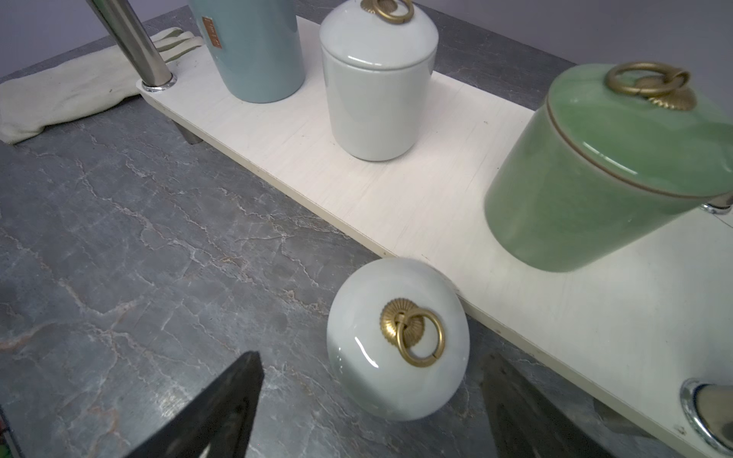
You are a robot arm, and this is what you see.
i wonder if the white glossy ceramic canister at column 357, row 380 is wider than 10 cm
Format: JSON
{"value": false}

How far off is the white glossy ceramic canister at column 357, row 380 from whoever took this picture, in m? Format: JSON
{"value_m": 0.122}

